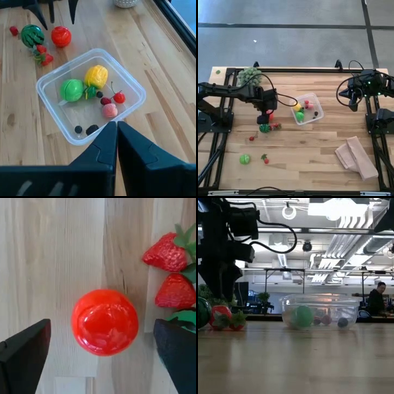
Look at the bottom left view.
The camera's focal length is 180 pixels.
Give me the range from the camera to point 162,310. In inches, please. 7 in
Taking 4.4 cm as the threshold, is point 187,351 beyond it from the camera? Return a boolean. true
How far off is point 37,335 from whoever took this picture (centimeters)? 8 cm
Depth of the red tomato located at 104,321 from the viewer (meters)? 0.13 m
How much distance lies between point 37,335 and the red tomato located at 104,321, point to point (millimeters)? 62 mm
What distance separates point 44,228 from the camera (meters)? 0.16 m
